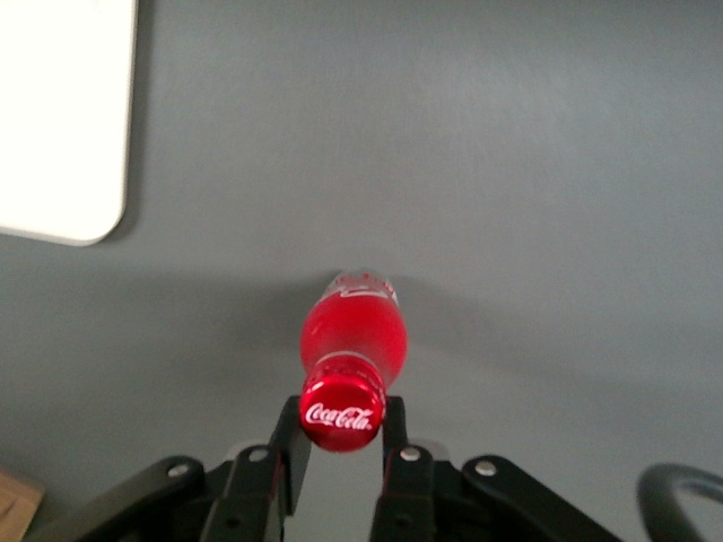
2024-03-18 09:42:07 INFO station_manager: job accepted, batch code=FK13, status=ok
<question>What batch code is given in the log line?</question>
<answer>The batch code is FK13.</answer>
<question>Between the bottle @ 348,351 and the spot at pixel 385,66, which is nearer the lens?</question>
<answer>the bottle @ 348,351</answer>
<question>Let me check the distance from the spot at pixel 693,396 to the bottle @ 348,351. (in centimeters) Round it. Spell it out.</question>
<answer>thirty-six centimetres</answer>
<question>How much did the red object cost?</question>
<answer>The photo doesn't show what it cost, so I can't tell.</answer>
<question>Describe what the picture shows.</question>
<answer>A red Coca-Cola bottle is seen from its cap end near the tips of a black two-fingered gripper, against a plain grey surface with part of a white object at the top left.</answer>
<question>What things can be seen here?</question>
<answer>There is a red Coca-Cola bottle, a black gripper, a white object with a rounded corner, a piece of something that looks like wood, and a black curved cable or tube on a grey surface.</answer>
